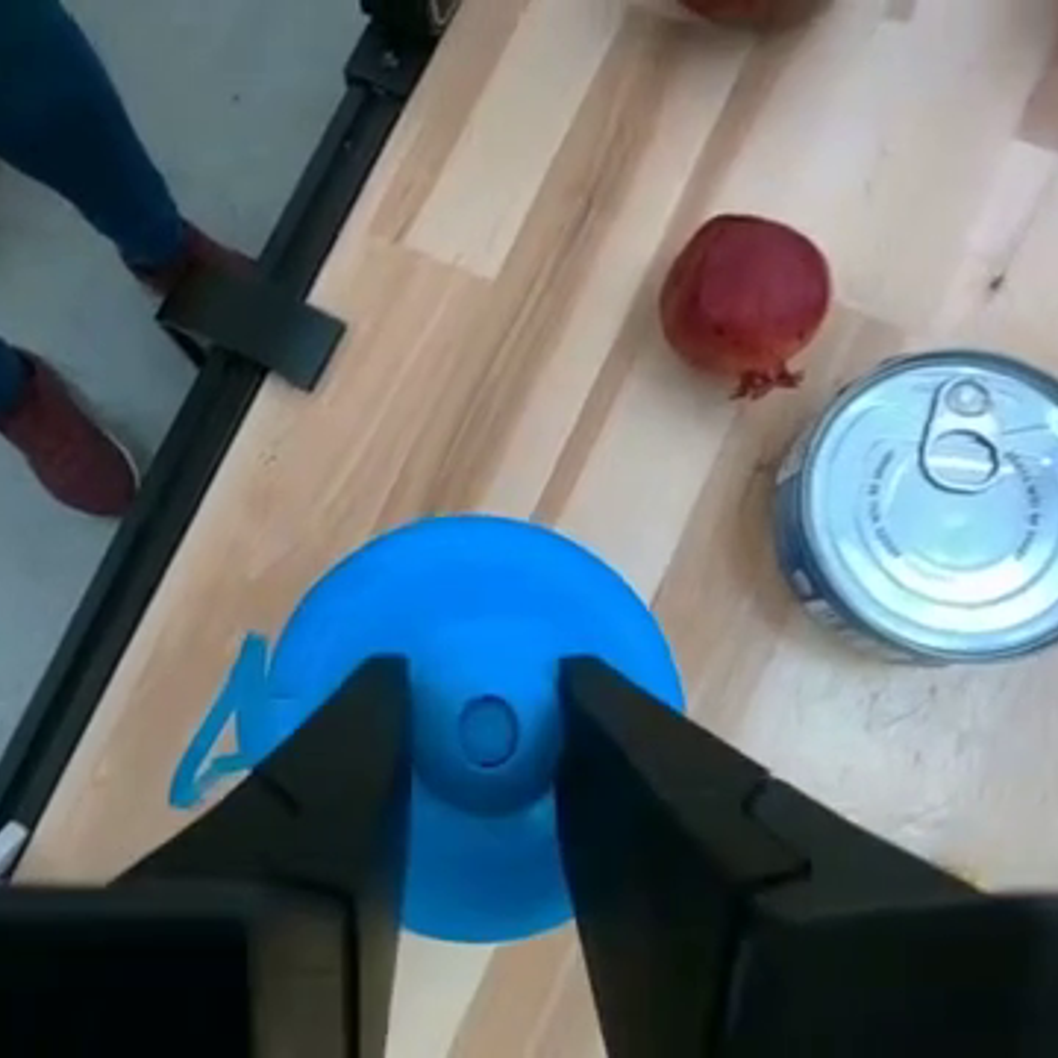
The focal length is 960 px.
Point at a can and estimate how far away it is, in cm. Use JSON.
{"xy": [953, 489], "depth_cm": 25.9}
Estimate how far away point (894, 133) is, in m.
0.306
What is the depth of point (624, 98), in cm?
31.7
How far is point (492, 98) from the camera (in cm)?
32.2
